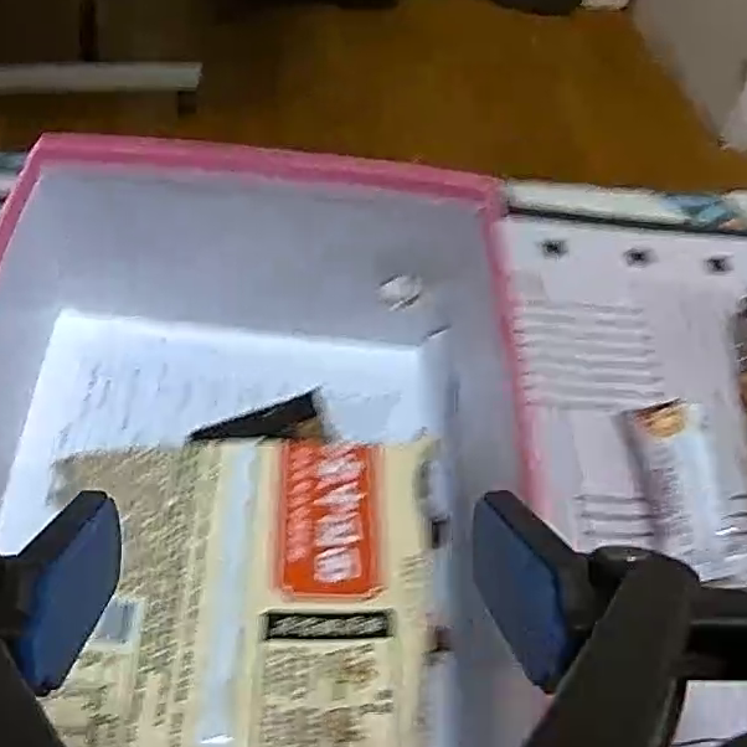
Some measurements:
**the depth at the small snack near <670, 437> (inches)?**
The small snack near <670, 437> sits about 16.1in away.

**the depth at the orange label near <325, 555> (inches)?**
The orange label near <325, 555> sits about 11.9in away.

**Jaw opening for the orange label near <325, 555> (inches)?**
I'd estimate 1.3in.

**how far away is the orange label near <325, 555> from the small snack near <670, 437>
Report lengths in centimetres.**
Looks like 19.9cm.

